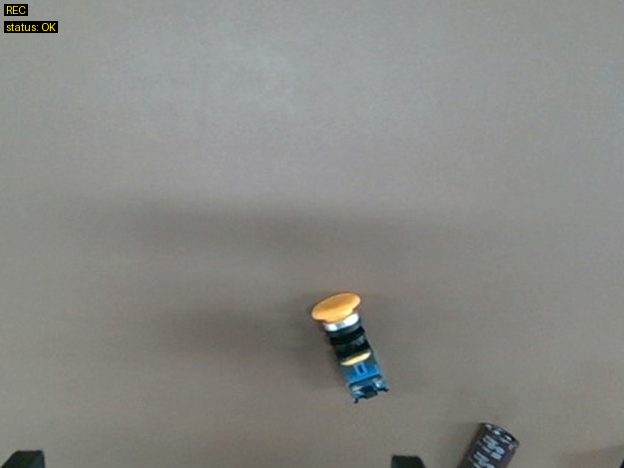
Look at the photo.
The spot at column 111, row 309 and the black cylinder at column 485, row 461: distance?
32.6 cm.
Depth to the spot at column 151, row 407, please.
47.6 cm.
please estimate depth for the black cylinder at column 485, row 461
48.1 cm.
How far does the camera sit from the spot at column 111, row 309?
46.0 cm.
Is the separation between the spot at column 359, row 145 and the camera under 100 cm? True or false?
True.
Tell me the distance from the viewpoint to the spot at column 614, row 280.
48.7 cm.
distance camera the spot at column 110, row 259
45.3 cm.
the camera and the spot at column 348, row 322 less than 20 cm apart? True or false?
False.
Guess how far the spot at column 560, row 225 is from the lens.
47.6 cm.
